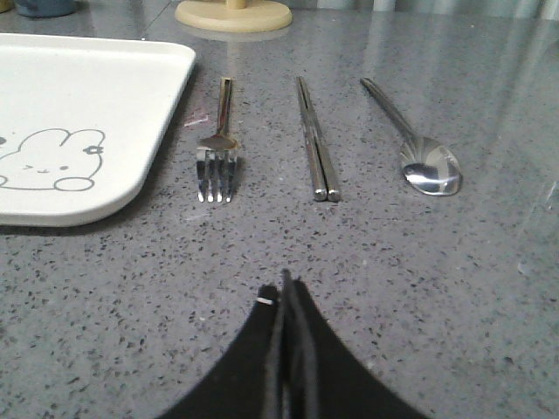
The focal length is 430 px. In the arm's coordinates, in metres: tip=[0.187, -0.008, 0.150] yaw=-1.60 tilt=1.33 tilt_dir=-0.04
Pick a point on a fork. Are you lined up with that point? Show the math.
Fork: pixel (216, 150)
Spot straight below the gripper: (287, 408)
Gap right in the image: about -0.036 m
Gap up in the image: about 0.138 m
Image right, in the arm's axes = (cos(yaw), sin(yaw)) = (cos(-1.60), sin(-1.60)) = (-0.029, -1.000)
Image up, in the arm's axes = (-sin(yaw), cos(yaw)) = (1.000, -0.029)
Move = gap right * image right + gap up * image up = -0.036 * (-0.029, -1.000) + 0.138 * (1.000, -0.029) = (0.139, 0.032) m
New position = tip + move = (0.187, -0.008) + (0.139, 0.032) = (0.326, 0.024) m
Distance to move = sqrt(0.139^2 + 0.032^2) = 0.143 m
Lined up (within 0.02 m)? 0.143 >= 0.02, so no
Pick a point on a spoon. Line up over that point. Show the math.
Spoon: pixel (430, 166)
Spot straight below the gripper: (287, 408)
Gap right in the image: about 0.093 m
Gap up in the image: about 0.156 m
Image right, in the arm's axes = (cos(yaw), sin(yaw)) = (cos(-1.60), sin(-1.60)) = (-0.029, -1.000)
Image up, in the arm's axes = (-sin(yaw), cos(yaw)) = (1.000, -0.029)
Move = gap right * image right + gap up * image up = 0.093 * (-0.029, -1.000) + 0.156 * (1.000, -0.029) = (0.153, -0.098) m
New position = tip + move = (0.187, -0.008) + (0.153, -0.098) = (0.340, -0.106) m
Distance to move = sqrt(0.153^2 + (-0.098)^2) = 0.182 m
Already lined up (within 0.02 m)? 0.182 >= 0.02, so no
